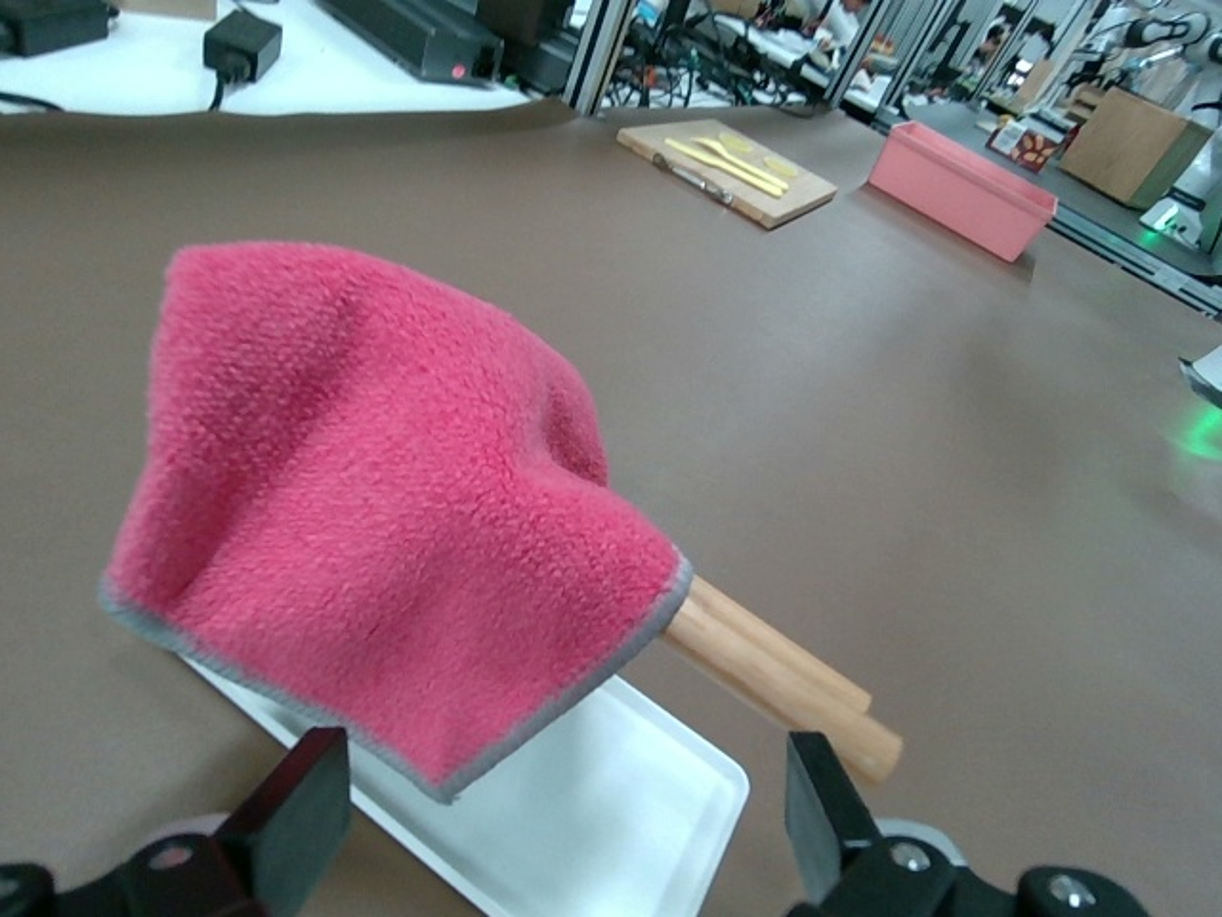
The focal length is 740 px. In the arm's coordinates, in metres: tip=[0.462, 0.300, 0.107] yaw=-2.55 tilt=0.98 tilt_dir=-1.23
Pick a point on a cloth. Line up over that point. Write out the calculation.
Cloth: pixel (379, 530)
Spot straight below the gripper: below the image
Offset right in the image ≈ -0.052 m
Offset up in the image ≈ 0.037 m
Image right, in the arm's axes = (cos(yaw), sin(yaw)) = (cos(-2.55), sin(-2.55)) = (-0.830, -0.558)
Image up, in the arm's axes = (-sin(yaw), cos(yaw)) = (0.558, -0.830)
Move = offset right * image right + offset up * image up = -0.052 * (-0.830, -0.558) + 0.037 * (0.558, -0.830) = (0.064, -0.002) m
Target = tip + move = (0.462, 0.300) + (0.064, -0.002) = (0.526, 0.298) m
Length of the move = sqrt(0.064^2 + (-0.002)^2) = 0.064 m
Lined up before the move (within 0.02 m)? 0.064 >= 0.02, so no
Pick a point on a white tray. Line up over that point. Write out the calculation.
White tray: pixel (608, 816)
Spot straight below the gripper: below the image
Offset right in the image ≈ 0.050 m
Offset up in the image ≈ 0.041 m
Image right, in the arm's axes = (cos(yaw), sin(yaw)) = (cos(-2.55), sin(-2.55)) = (-0.830, -0.558)
Image up, in the arm's axes = (-sin(yaw), cos(yaw)) = (0.558, -0.830)
Move = offset right * image right + offset up * image up = 0.050 * (-0.830, -0.558) + 0.041 * (0.558, -0.830) = (-0.019, -0.062) m
Target = tip + move = (0.462, 0.300) + (-0.019, -0.062) = (0.443, 0.238) m
Length of the move = sqrt((-0.019)^2 + (-0.062)^2) = 0.065 m
Lined up before the move (within 0.02 m)? 0.065 >= 0.02, so no
